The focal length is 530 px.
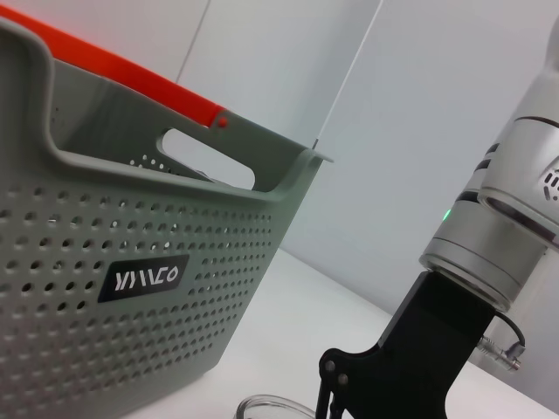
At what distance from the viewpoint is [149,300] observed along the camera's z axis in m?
0.281

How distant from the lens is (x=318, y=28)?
2.581ft

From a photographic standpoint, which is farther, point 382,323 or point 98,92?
point 382,323

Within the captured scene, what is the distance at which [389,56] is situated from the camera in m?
0.883

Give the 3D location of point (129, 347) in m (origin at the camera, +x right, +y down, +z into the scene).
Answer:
(-0.076, 0.072, 0.285)

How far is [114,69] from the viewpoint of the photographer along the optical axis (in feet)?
1.630

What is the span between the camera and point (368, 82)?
2.941 feet

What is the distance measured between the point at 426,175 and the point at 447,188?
1.48 inches

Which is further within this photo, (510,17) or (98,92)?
(510,17)

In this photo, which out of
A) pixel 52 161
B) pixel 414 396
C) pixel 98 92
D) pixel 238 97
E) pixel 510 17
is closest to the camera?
pixel 52 161

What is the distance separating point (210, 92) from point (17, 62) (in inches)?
19.44

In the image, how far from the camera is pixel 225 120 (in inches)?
18.56

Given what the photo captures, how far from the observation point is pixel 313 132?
3.002ft

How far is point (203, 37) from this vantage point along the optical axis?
0.599m

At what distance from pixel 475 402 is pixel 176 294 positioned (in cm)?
46.6

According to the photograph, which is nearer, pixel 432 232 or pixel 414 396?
pixel 414 396

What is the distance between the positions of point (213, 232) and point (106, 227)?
8.2 centimetres

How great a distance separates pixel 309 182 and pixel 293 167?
1.66 inches

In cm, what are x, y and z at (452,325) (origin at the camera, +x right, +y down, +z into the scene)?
(10.4, 6.5, 31.1)

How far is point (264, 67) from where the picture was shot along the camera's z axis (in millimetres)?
717

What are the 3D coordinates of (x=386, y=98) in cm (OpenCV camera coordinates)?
(18.6, -19.0, 88.4)

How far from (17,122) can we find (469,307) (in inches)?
10.02

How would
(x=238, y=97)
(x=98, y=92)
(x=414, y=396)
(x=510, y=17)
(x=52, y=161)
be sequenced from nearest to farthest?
1. (x=52, y=161)
2. (x=414, y=396)
3. (x=98, y=92)
4. (x=238, y=97)
5. (x=510, y=17)
